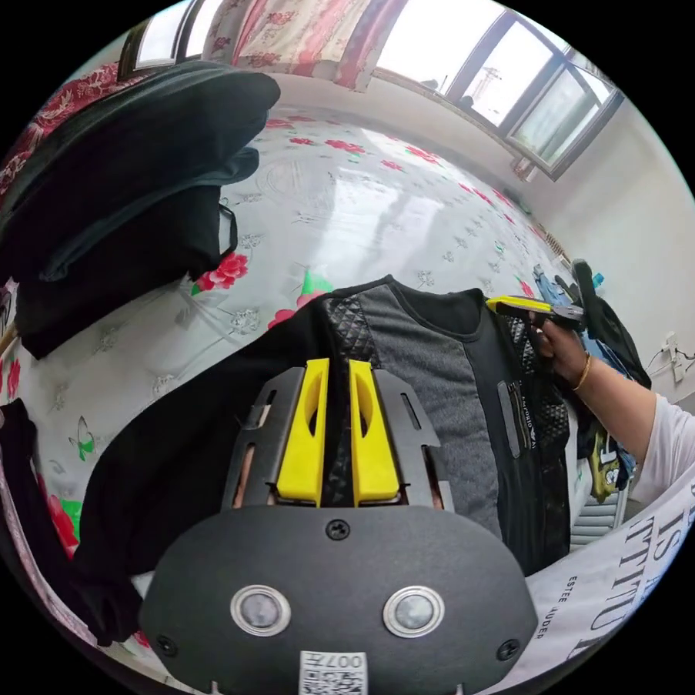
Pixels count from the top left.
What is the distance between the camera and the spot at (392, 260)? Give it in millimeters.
352 millimeters.
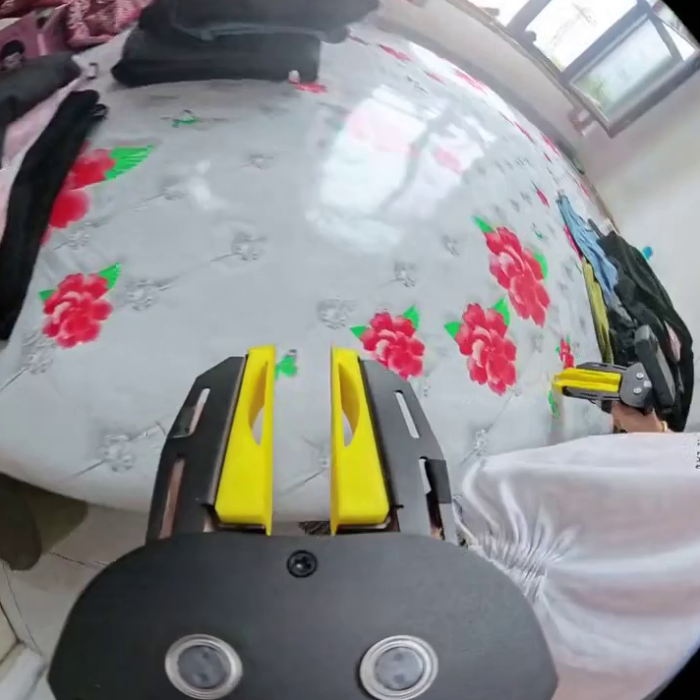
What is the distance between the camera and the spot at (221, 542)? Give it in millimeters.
46 millimeters.
